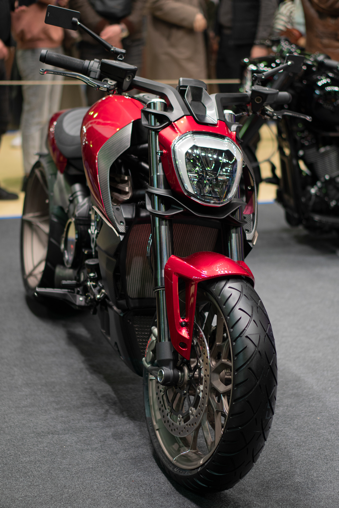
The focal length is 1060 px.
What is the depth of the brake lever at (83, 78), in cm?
304.9
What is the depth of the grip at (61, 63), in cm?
314.8
